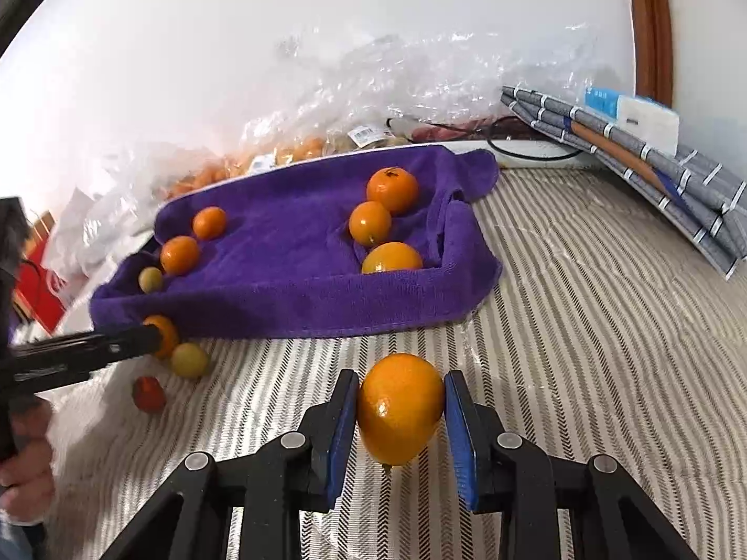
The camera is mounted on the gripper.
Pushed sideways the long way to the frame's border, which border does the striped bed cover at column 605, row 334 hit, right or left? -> left
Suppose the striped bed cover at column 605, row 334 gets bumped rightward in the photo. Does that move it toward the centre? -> no
